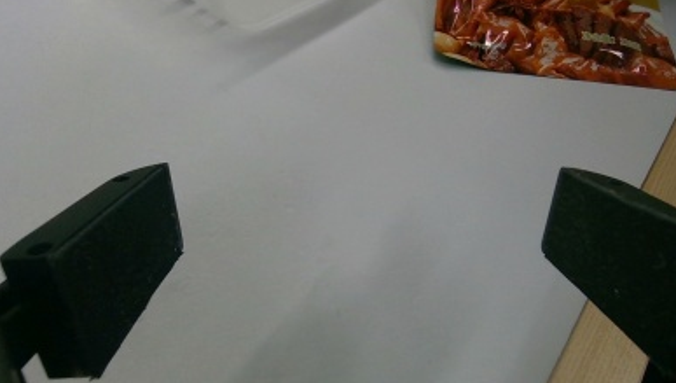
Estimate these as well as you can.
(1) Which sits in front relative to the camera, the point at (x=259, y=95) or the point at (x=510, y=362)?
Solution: point at (x=510, y=362)
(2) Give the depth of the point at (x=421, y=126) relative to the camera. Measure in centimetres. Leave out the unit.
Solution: 21.7
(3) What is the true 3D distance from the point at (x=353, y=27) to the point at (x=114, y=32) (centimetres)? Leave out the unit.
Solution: 17.2
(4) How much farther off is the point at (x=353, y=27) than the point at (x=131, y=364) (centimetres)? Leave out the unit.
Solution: 14.5
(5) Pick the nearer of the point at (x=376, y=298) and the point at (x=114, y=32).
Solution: point at (x=376, y=298)
